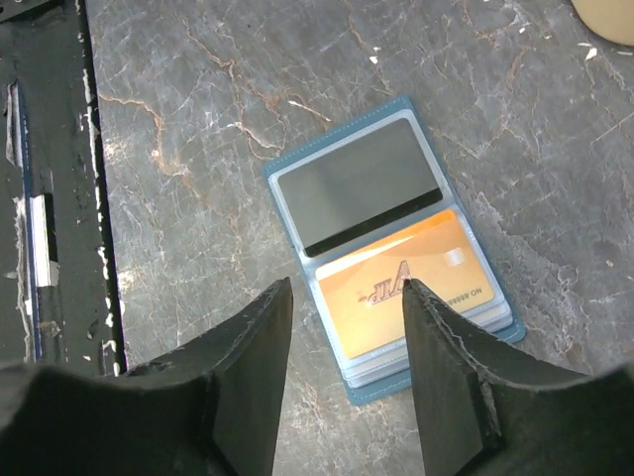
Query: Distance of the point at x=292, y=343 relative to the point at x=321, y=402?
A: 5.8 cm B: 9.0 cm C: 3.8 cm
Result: C: 3.8 cm
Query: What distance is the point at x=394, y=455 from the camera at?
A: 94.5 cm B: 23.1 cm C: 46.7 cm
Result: B: 23.1 cm
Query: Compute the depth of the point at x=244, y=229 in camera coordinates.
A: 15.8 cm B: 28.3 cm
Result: B: 28.3 cm
